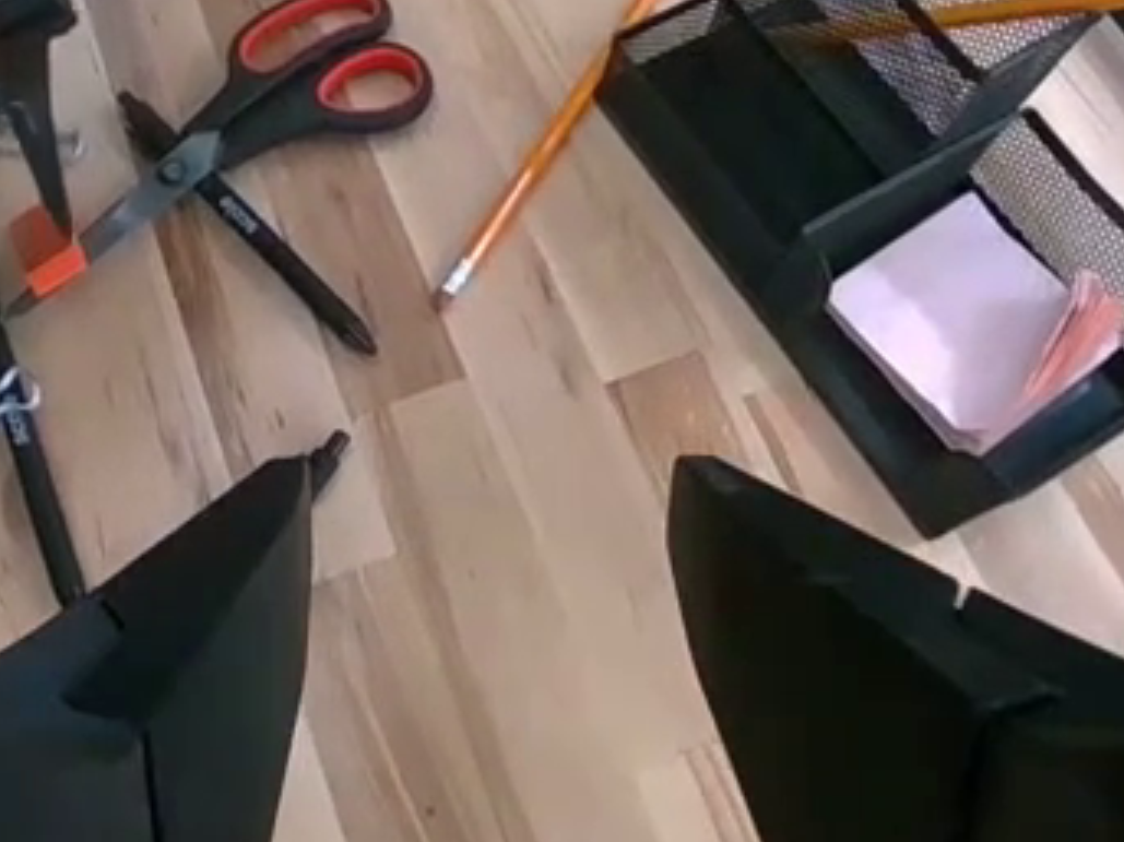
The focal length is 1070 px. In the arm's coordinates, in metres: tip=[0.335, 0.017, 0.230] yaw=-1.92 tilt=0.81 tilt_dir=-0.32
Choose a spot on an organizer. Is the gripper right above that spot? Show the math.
Organizer: at (945, 214)
Going straight down, the gripper lands at: (464, 721)
Error right in the image ≈ 0.173 m
Error up in the image ≈ 0.167 m
Image right, in the arm's axes = (cos(yaw), sin(yaw)) = (cos(-1.92), sin(-1.92)) = (-0.342, -0.940)
Image up, in the arm's axes = (-sin(yaw), cos(yaw)) = (0.940, -0.342)
Move = error right * image right + error up * image up = 0.173 * (-0.342, -0.940) + 0.167 * (0.940, -0.342) = (0.098, -0.220) m
New position = tip + move = (0.335, 0.017) + (0.098, -0.220) = (0.433, -0.203) m
Length of the move = sqrt(0.098^2 + (-0.220)^2) = 0.241 m
Lined up (within 0.02 m)? 0.241 >= 0.02, so no
